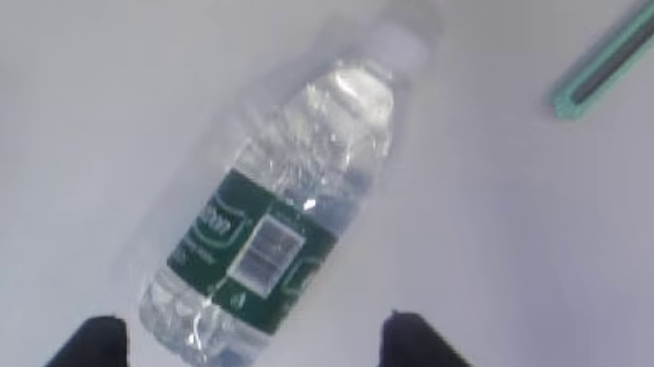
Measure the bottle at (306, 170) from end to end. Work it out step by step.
True size ≈ 17.4 cm
Opposite edges: (180, 355), (404, 27)
Size in the image = sqrt((404 - 180)^2 + (355 - 27)^2) = 397 px
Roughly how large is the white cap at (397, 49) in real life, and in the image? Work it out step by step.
True size ≈ 2.8 cm
Opposite edges: (373, 33), (424, 67)
Size in the image = sqrt((424 - 373)^2 + (67 - 33)^2) = 61 px
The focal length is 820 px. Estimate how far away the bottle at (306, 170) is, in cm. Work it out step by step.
Depth = focal length * true size / size in the image = 820 * 17.4 / 397 = 35.9 cm
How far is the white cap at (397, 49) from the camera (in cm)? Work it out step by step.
Depth = focal length * true size / size in the image = 820 * 2.8 / 61 = 37.6 cm
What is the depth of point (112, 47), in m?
0.42
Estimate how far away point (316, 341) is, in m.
0.40
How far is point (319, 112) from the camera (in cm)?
35.9
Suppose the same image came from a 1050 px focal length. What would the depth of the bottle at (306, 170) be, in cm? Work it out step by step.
Depth = focal length * true size / size in the image = 1050 * 17.4 / 397 = 46.0 cm
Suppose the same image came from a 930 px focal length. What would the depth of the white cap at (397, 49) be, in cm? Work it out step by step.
Depth = focal length * true size / size in the image = 930 * 2.8 / 61 = 42.7 cm
